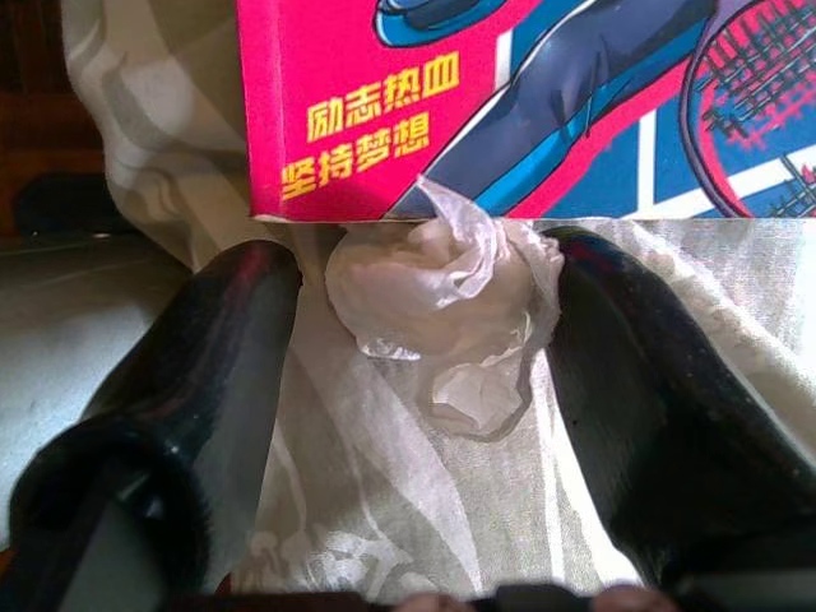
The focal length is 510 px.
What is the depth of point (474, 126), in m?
0.090
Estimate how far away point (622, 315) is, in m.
0.068
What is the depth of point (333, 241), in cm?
10.0
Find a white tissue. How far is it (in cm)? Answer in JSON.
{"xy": [431, 296], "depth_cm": 8.7}
